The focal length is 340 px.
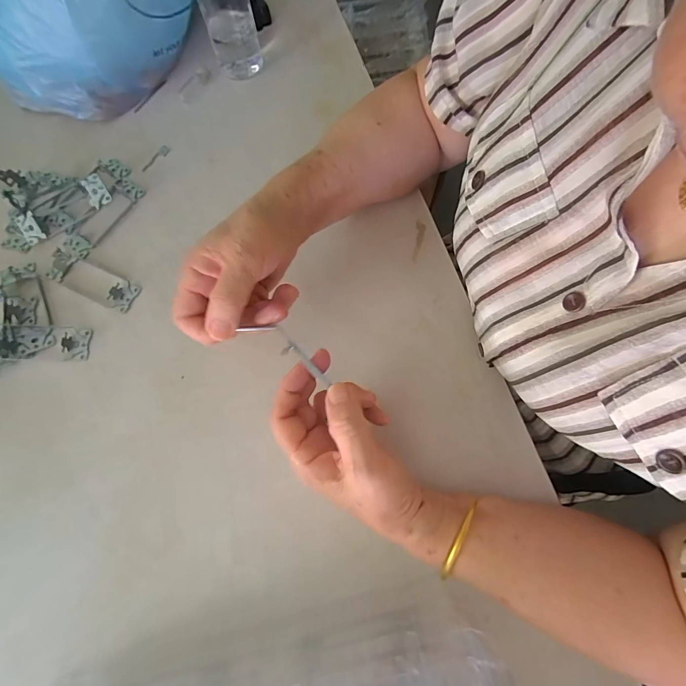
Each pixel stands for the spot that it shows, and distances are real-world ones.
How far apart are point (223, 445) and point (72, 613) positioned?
175 millimetres

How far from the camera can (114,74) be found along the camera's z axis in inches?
16.03

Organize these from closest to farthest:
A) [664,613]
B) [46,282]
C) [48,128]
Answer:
[664,613]
[46,282]
[48,128]

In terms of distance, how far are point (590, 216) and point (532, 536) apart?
0.226m

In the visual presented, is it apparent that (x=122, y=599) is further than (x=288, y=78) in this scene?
No

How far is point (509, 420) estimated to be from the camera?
12.72 inches

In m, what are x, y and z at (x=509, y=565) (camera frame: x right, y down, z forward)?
(0.117, 0.157, 0.242)

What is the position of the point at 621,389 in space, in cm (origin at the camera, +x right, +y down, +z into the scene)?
(15.4, 2.6, 19.0)

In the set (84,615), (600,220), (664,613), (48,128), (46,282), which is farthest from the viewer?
(48,128)

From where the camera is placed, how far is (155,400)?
0.339 m

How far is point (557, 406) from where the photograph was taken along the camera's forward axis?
23.1 cm

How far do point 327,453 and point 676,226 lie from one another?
242mm

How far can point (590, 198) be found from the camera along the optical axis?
20.3 centimetres

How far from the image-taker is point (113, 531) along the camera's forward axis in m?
0.311

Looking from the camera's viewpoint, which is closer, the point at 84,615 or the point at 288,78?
the point at 84,615

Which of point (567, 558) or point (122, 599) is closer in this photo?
point (567, 558)

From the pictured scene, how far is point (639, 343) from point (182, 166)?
475mm

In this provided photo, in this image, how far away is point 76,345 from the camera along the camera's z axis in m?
0.354

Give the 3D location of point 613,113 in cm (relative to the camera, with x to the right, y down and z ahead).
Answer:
(13.8, -11.7, 17.5)

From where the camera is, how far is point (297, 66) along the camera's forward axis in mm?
454

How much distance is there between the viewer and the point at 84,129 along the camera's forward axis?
0.419 meters

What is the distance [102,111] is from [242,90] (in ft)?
0.566

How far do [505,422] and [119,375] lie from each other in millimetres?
382
